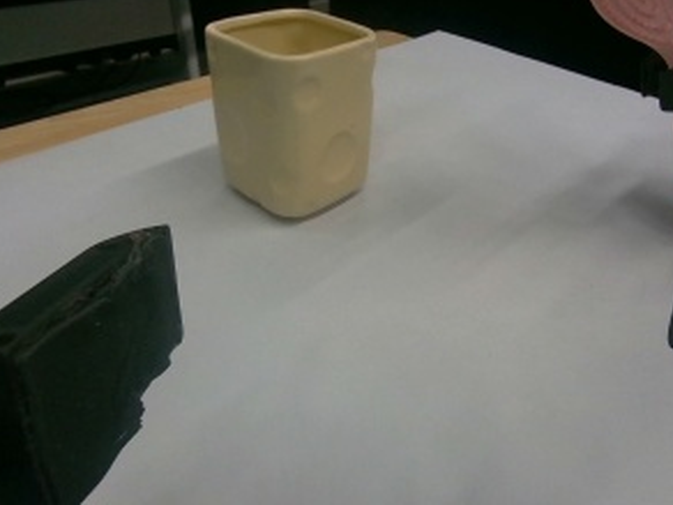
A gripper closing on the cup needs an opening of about 0.098 metres.
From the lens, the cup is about 0.265 metres away.
